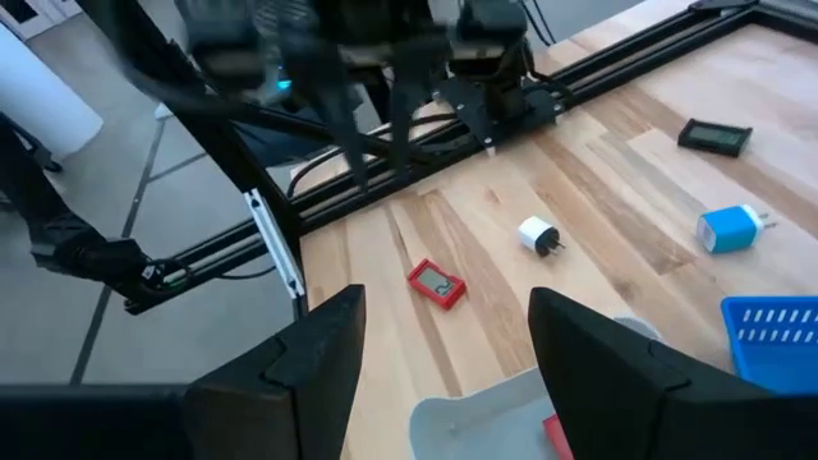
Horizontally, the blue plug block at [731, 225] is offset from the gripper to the right.
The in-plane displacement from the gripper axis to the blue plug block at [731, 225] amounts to 28.6 cm to the right and 7.0 cm down.
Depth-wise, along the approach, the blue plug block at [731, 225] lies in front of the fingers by 26.1 cm.
